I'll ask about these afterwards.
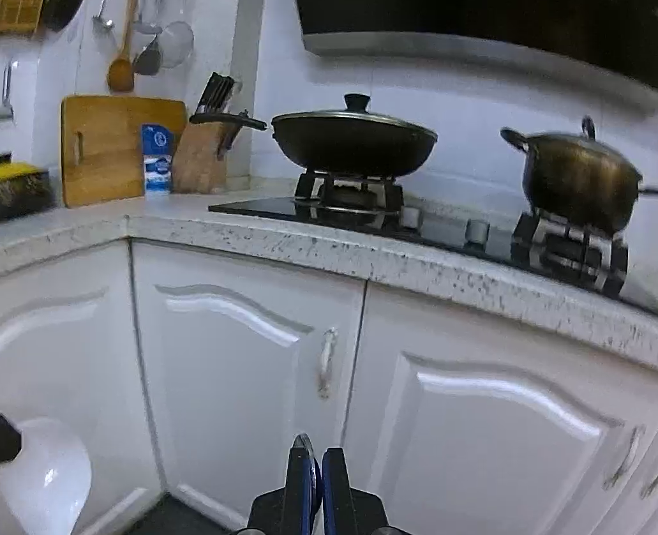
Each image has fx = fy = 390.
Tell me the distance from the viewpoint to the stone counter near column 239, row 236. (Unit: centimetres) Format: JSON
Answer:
{"estimate_cm": 53.5}
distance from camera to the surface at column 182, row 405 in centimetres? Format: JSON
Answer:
{"estimate_cm": 71.2}
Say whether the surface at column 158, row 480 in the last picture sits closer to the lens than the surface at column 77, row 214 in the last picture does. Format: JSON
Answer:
{"estimate": false}
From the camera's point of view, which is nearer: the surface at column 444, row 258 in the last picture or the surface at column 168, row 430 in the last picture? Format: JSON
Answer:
{"estimate": "surface at column 444, row 258 in the last picture"}
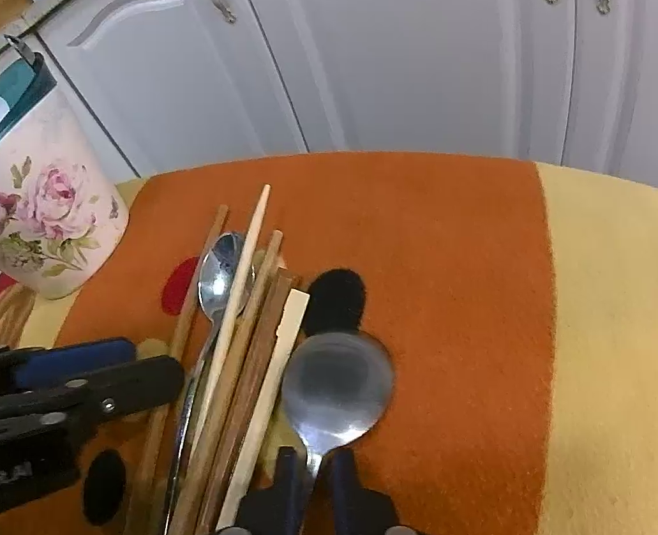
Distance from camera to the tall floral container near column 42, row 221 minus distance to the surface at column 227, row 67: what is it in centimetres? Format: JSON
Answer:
{"estimate_cm": -41.7}
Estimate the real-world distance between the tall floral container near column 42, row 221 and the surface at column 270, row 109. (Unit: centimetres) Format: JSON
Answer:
{"estimate_cm": 54.1}
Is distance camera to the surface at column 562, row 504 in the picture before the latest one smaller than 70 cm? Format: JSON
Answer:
{"estimate": true}
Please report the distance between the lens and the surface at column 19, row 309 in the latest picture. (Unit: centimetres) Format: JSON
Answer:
{"estimate_cm": 23.5}
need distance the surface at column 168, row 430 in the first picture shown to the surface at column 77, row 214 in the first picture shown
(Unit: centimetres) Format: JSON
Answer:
{"estimate_cm": 50.5}
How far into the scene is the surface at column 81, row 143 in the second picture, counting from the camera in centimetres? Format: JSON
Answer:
{"estimate_cm": 19.9}
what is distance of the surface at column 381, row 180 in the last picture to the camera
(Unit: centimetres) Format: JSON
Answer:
{"estimate_cm": 20.3}
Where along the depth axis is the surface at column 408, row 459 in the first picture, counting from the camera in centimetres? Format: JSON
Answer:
{"estimate_cm": 51.9}
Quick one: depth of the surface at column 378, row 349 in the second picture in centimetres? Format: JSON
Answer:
{"estimate_cm": 14.0}
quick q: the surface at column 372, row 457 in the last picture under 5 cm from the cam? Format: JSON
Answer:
{"estimate": false}
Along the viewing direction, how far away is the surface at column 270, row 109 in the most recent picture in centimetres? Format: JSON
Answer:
{"estimate_cm": 65.7}
